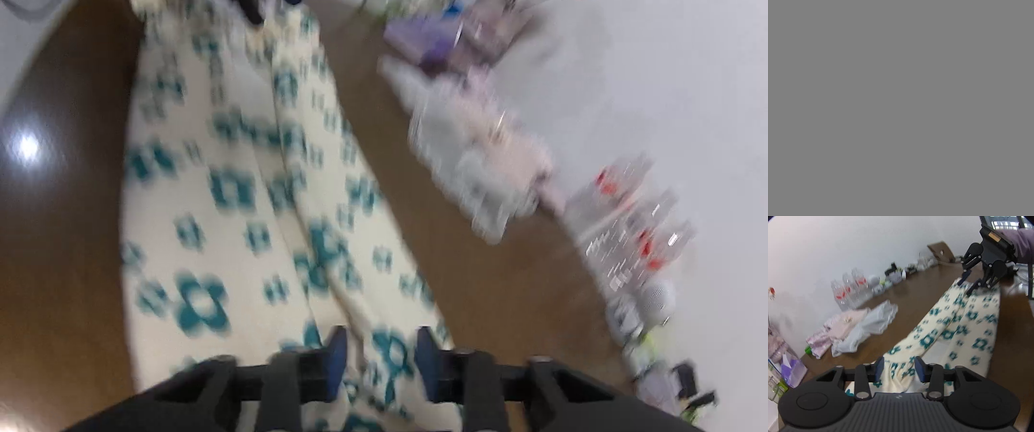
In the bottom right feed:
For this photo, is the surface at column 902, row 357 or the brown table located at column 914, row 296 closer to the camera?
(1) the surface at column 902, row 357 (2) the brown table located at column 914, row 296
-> (1)
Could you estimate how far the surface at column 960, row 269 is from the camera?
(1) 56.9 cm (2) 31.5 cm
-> (1)
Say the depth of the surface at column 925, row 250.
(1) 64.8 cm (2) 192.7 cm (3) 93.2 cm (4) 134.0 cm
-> (3)
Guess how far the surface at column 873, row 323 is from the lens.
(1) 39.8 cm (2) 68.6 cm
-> (1)
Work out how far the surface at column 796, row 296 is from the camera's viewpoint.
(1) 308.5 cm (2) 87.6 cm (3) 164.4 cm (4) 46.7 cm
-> (4)
